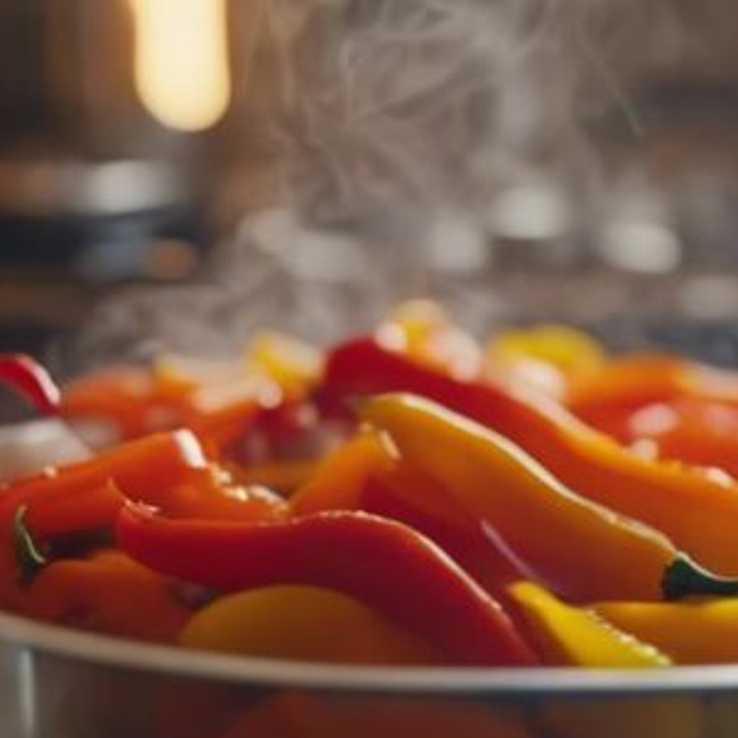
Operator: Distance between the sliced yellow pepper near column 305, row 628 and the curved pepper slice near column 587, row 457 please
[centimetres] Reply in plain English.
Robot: Measured in 3D, the distance from the sliced yellow pepper near column 305, row 628 to the curved pepper slice near column 587, row 457 is 13.0 centimetres.
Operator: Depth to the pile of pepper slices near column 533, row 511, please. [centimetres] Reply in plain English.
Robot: Relative to the camera, the pile of pepper slices near column 533, row 511 sits at a depth of 79.5 centimetres.
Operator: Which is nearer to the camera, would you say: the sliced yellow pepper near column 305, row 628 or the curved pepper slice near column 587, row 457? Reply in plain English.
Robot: Of the curved pepper slice near column 587, row 457 and the sliced yellow pepper near column 305, row 628, the one nearer the lens is the sliced yellow pepper.
